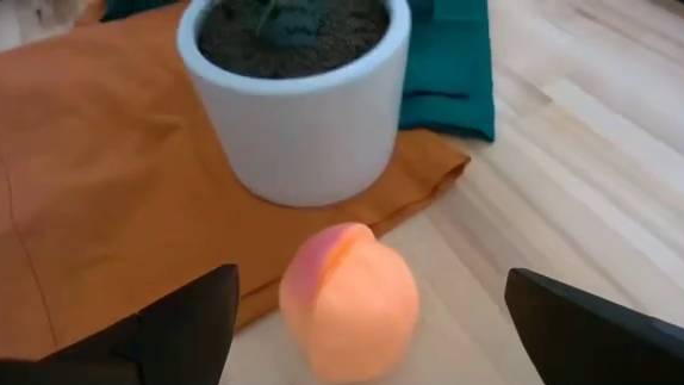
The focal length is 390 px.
How far does the hand have to reach forward to get level with the white pot located at [297, 107]? In centimetres, please. Just the number.
4.9

For alignment with the white pot located at [297, 107], how should the TCP move across and up or down in its own frame? In centimetres, please.
2.3 to the left, 4.4 up

How far to go forward till I'm level with the orange cloth located at [74, 215]? In centimetres, please. Just the number.
7.6

Where does the orange cloth located at [74, 215] sit, left or right, with respect to the gripper?
left

